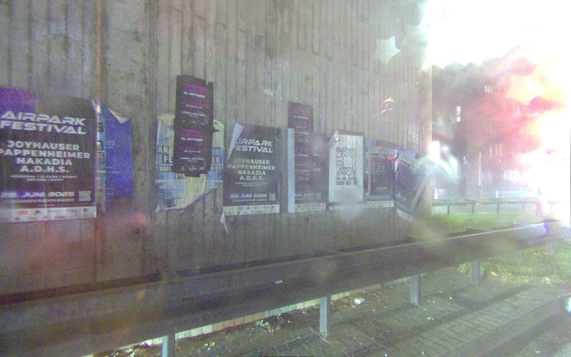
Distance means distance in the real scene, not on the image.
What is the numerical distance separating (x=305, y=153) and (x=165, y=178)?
4.82 feet

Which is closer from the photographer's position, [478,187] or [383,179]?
[383,179]

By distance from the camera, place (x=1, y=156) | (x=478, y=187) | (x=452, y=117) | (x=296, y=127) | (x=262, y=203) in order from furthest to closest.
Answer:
(x=452, y=117) → (x=478, y=187) → (x=296, y=127) → (x=262, y=203) → (x=1, y=156)

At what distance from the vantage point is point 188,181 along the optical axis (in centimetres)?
254

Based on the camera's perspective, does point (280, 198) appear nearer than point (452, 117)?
Yes

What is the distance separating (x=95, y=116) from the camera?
219 cm

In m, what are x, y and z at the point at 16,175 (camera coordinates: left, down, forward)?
(1.78, -0.03, 1.92)

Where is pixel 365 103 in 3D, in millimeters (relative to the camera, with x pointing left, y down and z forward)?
(-979, -932, 3682)

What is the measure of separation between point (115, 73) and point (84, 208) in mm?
1013

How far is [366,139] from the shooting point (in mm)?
3703

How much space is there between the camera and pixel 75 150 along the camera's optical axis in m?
2.09

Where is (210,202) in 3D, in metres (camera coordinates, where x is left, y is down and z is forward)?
(0.70, 0.19, 2.64)

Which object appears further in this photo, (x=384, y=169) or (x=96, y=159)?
(x=384, y=169)

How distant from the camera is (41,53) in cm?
200

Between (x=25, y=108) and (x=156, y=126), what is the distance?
80cm

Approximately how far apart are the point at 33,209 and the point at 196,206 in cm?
109

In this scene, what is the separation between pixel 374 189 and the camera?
3.79 metres

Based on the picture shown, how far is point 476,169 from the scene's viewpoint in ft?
120

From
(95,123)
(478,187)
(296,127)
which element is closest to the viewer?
(95,123)

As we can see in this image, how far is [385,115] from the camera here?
12.8 feet

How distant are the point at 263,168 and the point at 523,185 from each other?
6533 centimetres

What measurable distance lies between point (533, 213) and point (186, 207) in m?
13.9

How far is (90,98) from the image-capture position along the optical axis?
2155mm
